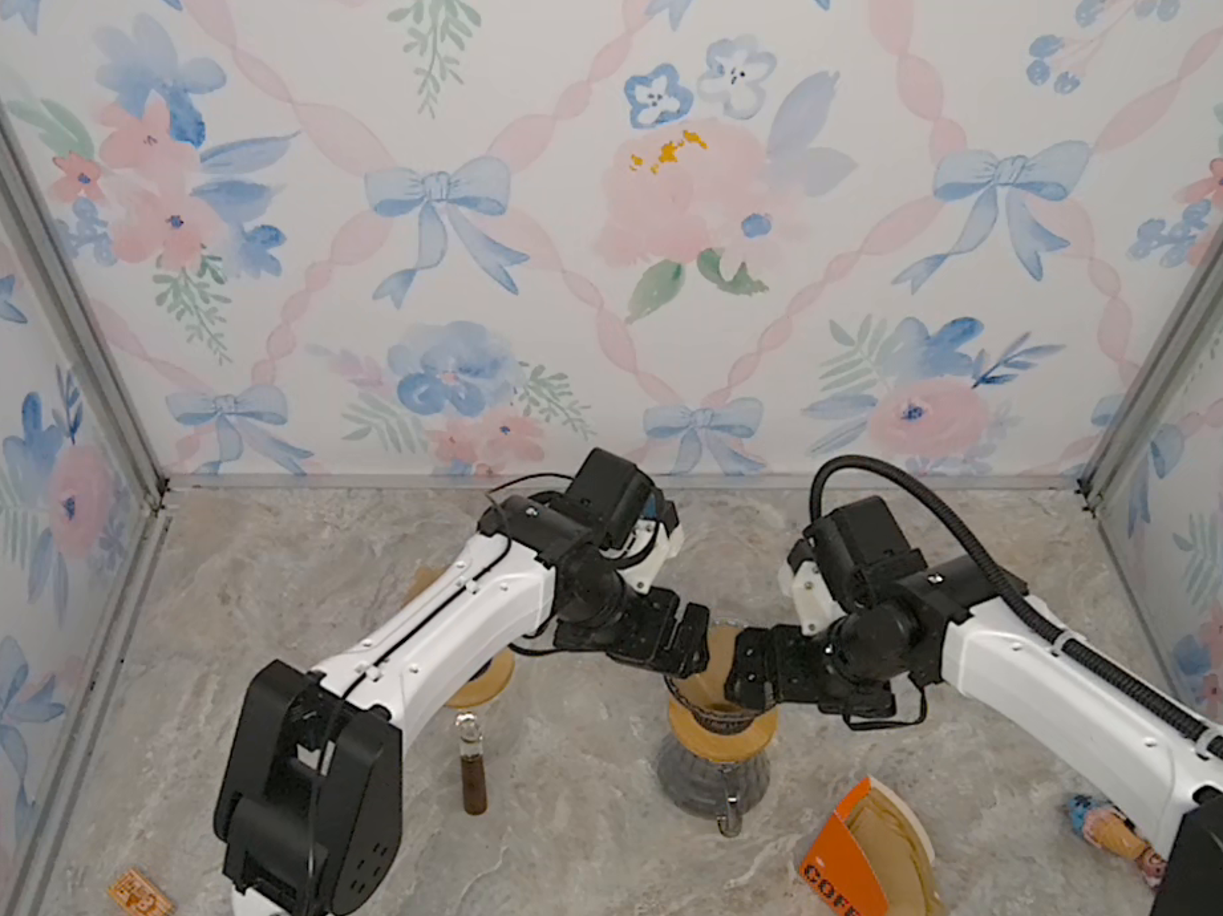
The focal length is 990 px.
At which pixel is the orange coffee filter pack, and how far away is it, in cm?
(875, 868), 86.5 cm
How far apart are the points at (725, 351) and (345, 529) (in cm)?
49.7
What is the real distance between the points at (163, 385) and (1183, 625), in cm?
120.7
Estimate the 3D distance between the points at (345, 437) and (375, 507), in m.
0.097
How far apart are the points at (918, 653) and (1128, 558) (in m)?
0.749
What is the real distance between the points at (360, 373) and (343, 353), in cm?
3.2
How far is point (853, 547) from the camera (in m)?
0.720
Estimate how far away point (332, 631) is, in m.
1.098
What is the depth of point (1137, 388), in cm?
116.6
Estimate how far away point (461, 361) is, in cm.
115.8
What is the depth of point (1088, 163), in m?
0.975
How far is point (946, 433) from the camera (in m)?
1.245
